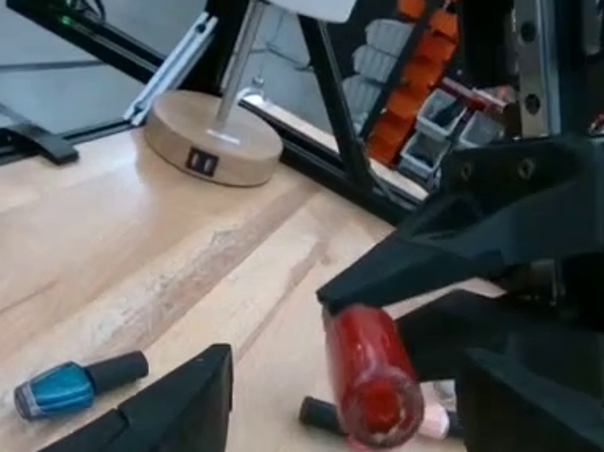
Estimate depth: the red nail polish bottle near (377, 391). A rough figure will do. 10cm
